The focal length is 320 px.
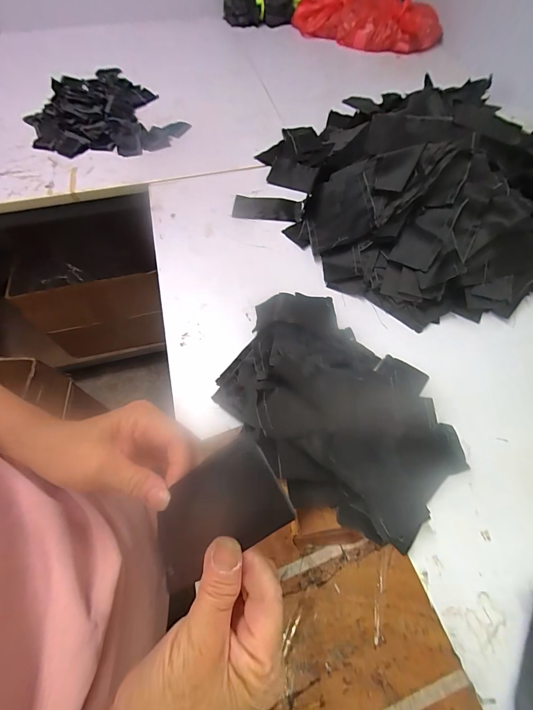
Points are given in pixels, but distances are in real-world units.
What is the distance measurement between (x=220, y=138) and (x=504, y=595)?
931 mm

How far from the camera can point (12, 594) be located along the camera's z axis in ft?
0.67

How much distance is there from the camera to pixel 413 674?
0.852 ft

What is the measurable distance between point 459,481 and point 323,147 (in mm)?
611

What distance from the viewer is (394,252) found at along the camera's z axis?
423mm

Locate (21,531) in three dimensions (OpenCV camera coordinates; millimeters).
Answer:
(-162, 115, 223)

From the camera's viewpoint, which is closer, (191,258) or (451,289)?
(451,289)

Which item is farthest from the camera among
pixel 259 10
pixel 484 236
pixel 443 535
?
pixel 259 10

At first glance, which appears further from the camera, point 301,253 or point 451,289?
point 301,253

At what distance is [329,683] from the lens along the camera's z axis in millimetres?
260

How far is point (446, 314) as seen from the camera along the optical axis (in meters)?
0.42

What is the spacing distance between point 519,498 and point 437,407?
0.363ft

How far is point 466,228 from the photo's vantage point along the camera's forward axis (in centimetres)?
39.8

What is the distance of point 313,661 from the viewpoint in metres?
0.27

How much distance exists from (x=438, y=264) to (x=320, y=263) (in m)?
0.16

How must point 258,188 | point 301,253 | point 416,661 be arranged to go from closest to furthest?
point 416,661, point 301,253, point 258,188

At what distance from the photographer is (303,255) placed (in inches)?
19.07

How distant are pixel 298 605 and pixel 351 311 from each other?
324mm

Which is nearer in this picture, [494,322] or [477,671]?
[477,671]

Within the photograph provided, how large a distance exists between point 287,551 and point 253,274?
0.34 m

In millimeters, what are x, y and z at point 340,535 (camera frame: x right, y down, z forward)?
(68, 164, 301)

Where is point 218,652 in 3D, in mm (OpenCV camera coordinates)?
(-23, 144, 165)

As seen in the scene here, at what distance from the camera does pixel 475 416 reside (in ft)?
1.18
